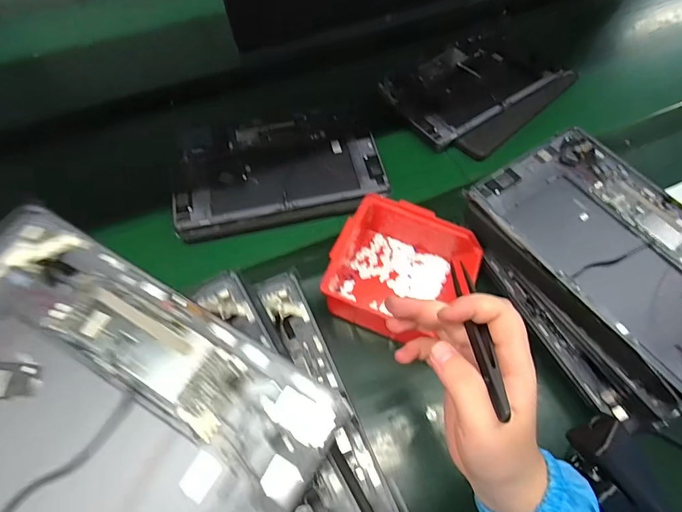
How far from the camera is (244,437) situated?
0.250 m

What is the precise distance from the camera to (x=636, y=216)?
400mm

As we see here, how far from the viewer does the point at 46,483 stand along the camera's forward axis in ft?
0.814

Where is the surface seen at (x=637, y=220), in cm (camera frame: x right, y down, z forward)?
(28.8, -3.5, 39.8)

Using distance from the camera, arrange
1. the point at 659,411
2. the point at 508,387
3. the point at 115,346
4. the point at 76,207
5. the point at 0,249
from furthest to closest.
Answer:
1. the point at 76,207
2. the point at 659,411
3. the point at 0,249
4. the point at 115,346
5. the point at 508,387

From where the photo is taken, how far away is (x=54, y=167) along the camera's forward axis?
0.655 meters

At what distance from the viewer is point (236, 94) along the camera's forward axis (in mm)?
594

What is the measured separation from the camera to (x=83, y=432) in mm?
257

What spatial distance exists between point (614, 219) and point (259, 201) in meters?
0.381

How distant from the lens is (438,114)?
57.4cm

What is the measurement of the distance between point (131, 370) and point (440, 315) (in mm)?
187

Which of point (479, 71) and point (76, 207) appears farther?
point (76, 207)

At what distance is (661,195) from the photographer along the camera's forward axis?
409 mm

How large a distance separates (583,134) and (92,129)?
68.0 centimetres

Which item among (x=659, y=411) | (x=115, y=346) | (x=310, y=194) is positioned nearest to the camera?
(x=115, y=346)

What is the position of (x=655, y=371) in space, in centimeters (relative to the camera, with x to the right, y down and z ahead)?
(25.0, 9.2, 32.6)

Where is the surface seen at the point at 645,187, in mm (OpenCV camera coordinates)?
(309, -70, 417)

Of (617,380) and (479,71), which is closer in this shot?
(617,380)

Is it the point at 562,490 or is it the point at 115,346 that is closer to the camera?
the point at 562,490

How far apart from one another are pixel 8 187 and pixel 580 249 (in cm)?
71.8

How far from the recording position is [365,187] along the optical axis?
52.0 centimetres

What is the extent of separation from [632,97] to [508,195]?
0.397m

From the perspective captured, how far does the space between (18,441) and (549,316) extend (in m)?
0.414
